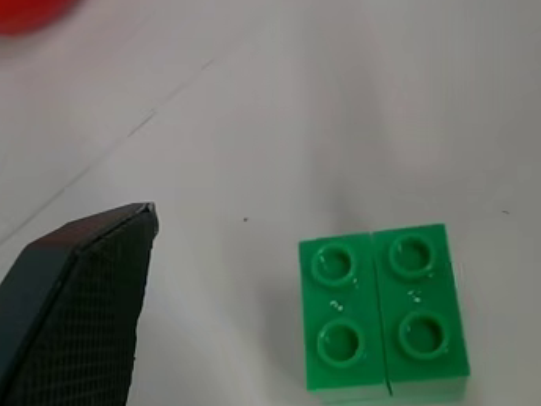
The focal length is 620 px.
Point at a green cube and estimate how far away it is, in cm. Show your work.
Pixel: (345, 361)
Edge pixels: (303, 327), (380, 319)
Apparent size = √((380 − 303)² + (327 − 319)²) = 77 px
Real size ≈ 1.6 cm
Depth = focal length × real size ÷ apparent size = 620 × 1.6 ÷ 77 = 12.9 cm
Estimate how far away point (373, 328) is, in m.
0.126
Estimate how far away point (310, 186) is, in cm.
18.4
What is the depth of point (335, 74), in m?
0.200
